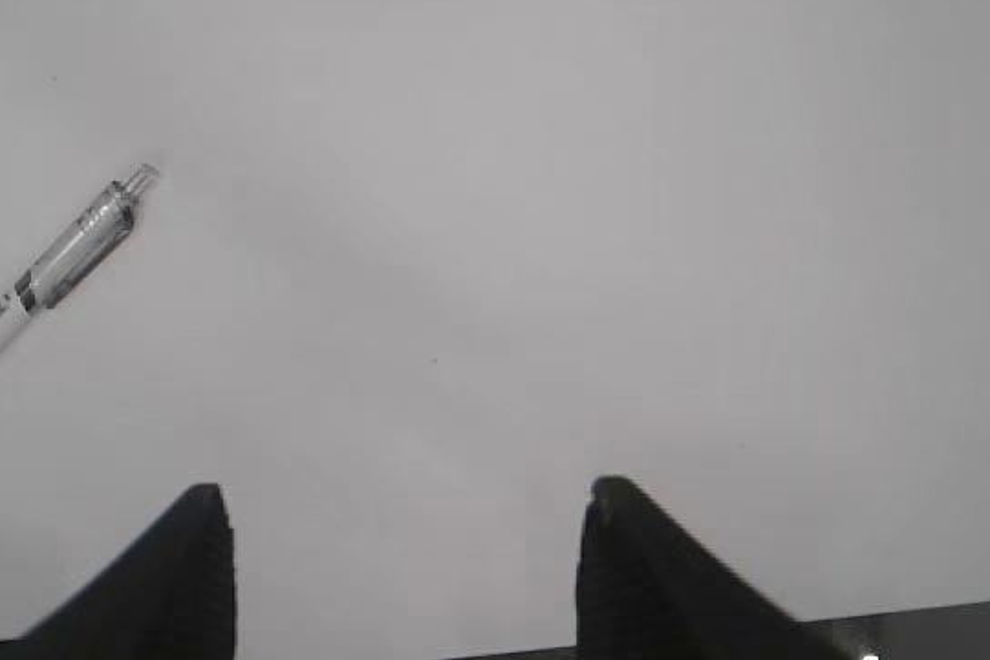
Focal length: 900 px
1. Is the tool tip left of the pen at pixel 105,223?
no
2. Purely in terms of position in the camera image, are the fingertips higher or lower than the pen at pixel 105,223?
lower
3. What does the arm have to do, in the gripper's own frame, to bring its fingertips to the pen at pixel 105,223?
left 3.9 inches, then down 1.0 inches, then forward 7.8 inches
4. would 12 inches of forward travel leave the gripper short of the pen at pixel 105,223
no
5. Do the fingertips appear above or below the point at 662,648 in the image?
above
